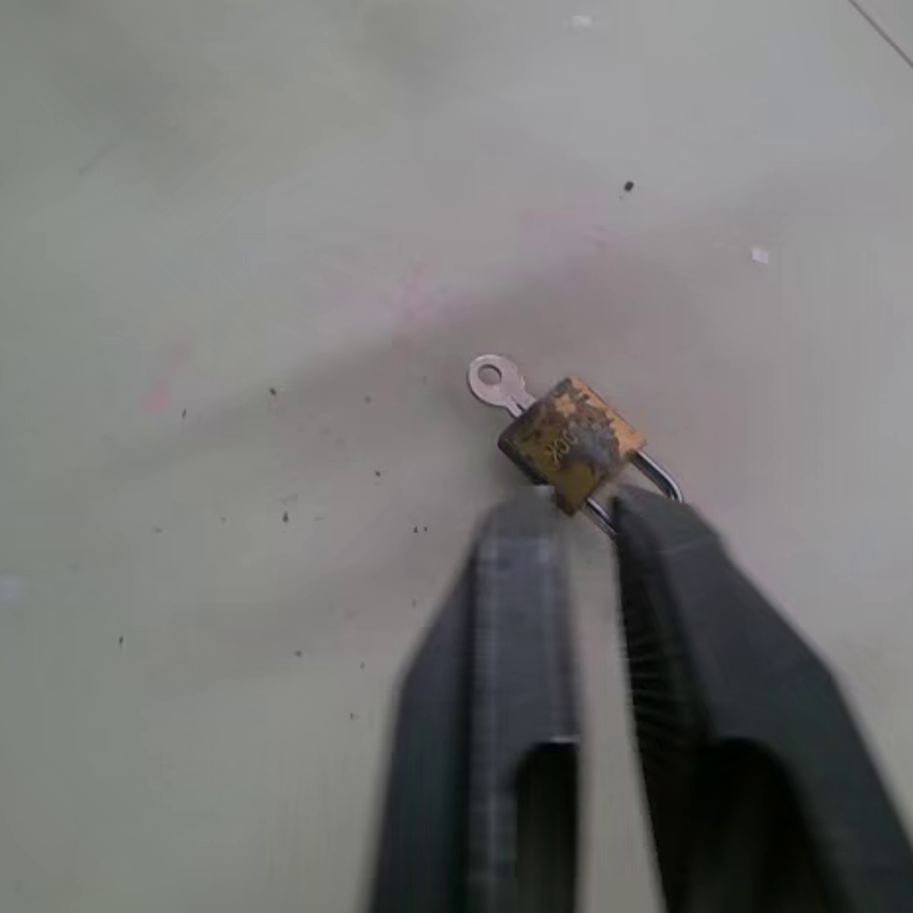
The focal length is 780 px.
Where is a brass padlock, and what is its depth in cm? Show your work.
Pixel: (567, 439)
Edges: (532, 477), (604, 402)
Apparent span = √((604 − 532)² + (477 − 402)²) = 104 px
Real span ≈ 2.3 cm
Distance from the camera = focal length × real span ÷ apparent span = 780 × 2.3 ÷ 104 = 17.2 cm
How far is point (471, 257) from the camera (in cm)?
18.7
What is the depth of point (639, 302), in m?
0.19
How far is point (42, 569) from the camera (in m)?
0.14
